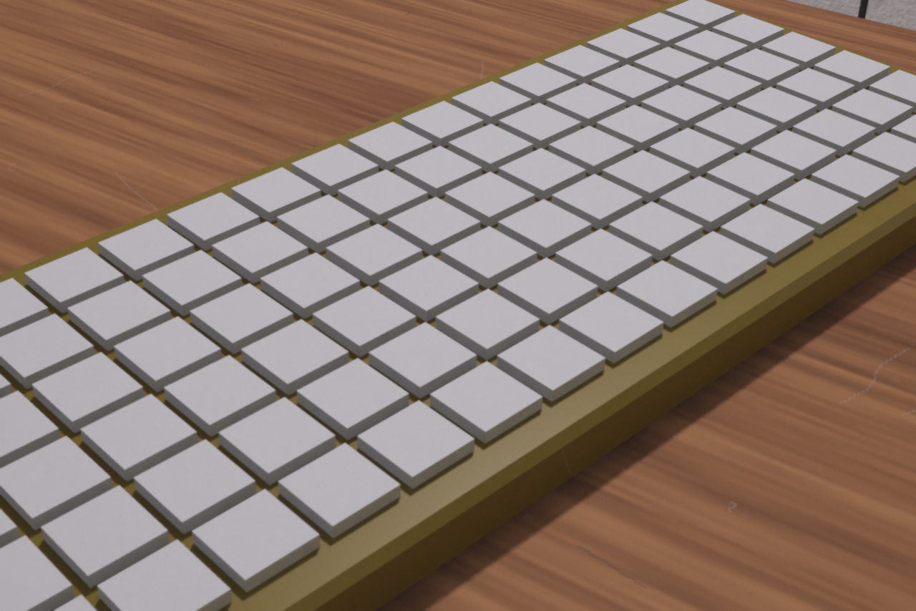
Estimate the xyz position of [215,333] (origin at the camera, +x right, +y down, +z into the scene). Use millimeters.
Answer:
(-52, 6, 286)

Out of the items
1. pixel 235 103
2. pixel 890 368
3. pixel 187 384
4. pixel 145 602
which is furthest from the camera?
pixel 235 103

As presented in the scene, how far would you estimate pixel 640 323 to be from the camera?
0.947ft

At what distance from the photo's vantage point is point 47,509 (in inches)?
9.44

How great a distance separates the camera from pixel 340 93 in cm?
41.8

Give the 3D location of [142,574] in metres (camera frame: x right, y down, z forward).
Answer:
(-0.054, 0.046, 0.227)

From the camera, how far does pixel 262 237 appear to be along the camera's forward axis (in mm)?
316

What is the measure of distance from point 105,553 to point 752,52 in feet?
0.852

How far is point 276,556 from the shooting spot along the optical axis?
23.1cm

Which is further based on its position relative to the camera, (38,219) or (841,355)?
(38,219)

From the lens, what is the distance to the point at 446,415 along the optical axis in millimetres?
267

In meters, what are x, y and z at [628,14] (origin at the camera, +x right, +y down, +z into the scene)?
(0.060, -0.103, 0.472)

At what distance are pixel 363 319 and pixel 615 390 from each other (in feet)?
0.186

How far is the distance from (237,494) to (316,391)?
1.25 inches

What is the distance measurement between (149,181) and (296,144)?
4.5 cm

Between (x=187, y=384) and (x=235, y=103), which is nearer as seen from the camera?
(x=187, y=384)

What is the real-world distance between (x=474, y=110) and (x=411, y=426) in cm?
13.9

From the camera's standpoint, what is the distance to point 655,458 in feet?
0.912

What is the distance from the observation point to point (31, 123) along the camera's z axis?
1.312 ft

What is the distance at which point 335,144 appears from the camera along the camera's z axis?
361 mm

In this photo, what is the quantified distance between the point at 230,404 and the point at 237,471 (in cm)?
2.0

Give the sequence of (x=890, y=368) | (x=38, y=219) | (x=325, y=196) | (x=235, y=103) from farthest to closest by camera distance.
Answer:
1. (x=235, y=103)
2. (x=38, y=219)
3. (x=325, y=196)
4. (x=890, y=368)

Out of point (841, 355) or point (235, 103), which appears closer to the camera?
point (841, 355)
